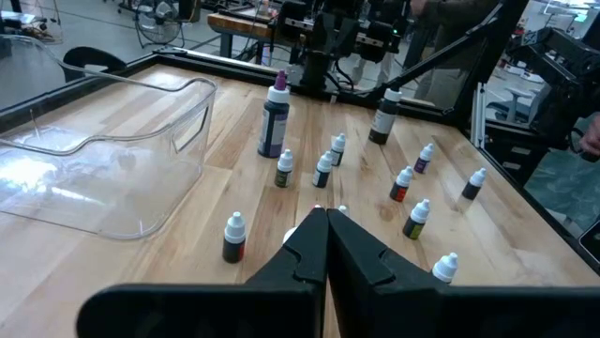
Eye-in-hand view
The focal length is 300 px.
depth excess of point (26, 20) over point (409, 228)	2877 mm
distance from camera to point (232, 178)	370 mm
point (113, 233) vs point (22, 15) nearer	point (113, 233)
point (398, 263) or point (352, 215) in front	point (398, 263)
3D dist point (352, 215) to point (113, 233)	242 mm
